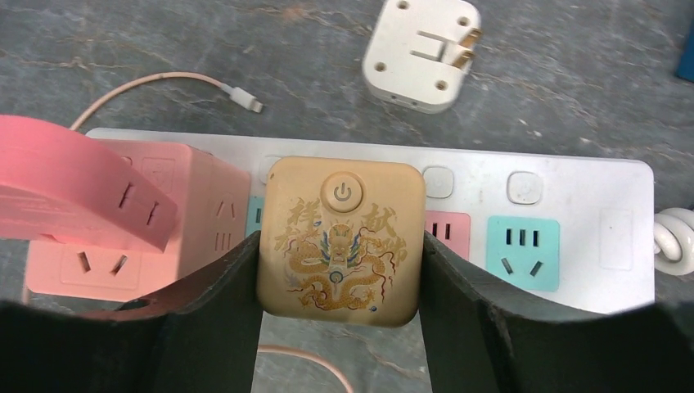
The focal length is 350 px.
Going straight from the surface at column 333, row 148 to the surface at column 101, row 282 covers 11.7 centimetres.
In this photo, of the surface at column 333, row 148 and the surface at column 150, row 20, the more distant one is the surface at column 150, row 20.
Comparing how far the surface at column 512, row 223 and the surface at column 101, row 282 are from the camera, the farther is the surface at column 512, row 223.
